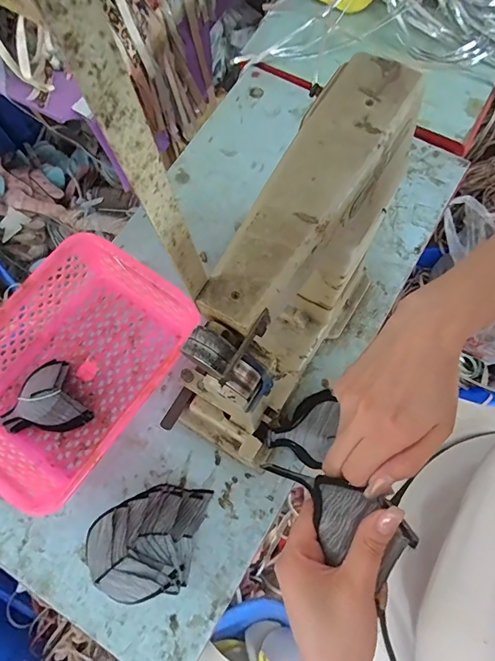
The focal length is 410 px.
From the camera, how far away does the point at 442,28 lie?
2.985ft

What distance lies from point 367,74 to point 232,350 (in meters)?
0.269

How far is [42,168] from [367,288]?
1.583 meters

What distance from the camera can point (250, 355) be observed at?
0.333 m

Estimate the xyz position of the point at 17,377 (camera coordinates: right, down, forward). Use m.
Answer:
(-0.388, 0.078, 0.697)

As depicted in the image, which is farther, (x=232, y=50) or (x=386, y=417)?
(x=232, y=50)

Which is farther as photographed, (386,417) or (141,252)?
(141,252)

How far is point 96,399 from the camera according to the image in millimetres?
682

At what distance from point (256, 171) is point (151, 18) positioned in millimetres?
581

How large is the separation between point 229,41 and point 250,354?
2.024 metres

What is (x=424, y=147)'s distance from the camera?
0.819m

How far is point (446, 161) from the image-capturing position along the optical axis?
31.88 inches

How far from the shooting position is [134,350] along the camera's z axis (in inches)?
27.83

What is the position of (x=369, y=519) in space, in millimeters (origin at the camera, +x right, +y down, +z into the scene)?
(78, 120, 265)

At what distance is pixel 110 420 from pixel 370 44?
0.921 meters

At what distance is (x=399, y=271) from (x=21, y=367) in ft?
2.225

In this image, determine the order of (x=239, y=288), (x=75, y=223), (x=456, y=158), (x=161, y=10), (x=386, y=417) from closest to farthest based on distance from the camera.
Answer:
(x=386, y=417), (x=239, y=288), (x=456, y=158), (x=161, y=10), (x=75, y=223)

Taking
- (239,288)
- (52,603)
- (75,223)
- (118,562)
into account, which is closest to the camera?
(239,288)

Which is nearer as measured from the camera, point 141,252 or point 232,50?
point 141,252

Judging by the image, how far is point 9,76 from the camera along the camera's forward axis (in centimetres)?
99.4

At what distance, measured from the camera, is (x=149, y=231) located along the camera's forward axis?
0.762 m

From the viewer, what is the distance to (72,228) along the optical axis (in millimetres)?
1597

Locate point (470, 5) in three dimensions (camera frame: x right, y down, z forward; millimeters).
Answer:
(488, -709, 907)
